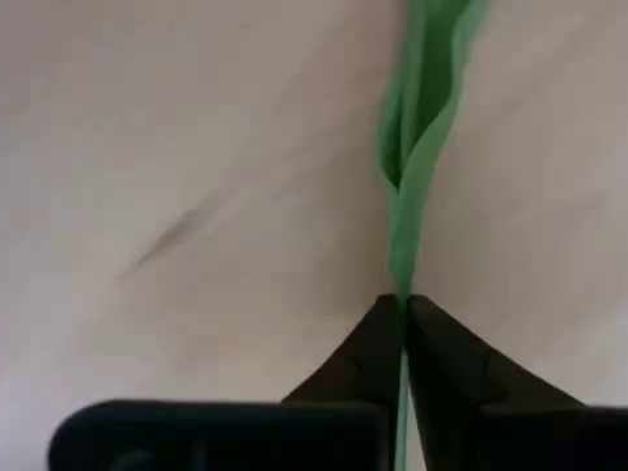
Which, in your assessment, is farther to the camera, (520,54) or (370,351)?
(520,54)

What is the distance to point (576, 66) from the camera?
98 mm

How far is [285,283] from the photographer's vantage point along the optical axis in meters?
0.11

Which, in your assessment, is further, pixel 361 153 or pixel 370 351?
pixel 361 153

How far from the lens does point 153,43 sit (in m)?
0.11

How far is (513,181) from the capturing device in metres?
0.10

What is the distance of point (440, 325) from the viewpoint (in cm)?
8.2

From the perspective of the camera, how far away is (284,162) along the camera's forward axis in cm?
10.9

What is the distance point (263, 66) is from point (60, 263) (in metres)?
0.07

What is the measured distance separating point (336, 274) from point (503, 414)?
0.224 ft

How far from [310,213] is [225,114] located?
0.03 meters

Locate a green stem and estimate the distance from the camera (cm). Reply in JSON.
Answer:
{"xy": [412, 196], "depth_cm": 10.5}

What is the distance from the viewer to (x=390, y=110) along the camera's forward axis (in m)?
0.10

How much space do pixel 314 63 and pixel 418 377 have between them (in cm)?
7.7

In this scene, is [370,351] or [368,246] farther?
[368,246]

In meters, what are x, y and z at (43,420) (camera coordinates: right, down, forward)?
(-0.076, 0.052, 0.125)

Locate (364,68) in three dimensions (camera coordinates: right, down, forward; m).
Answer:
(0.013, -0.041, 0.104)

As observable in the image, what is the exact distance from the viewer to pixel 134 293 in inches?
4.63
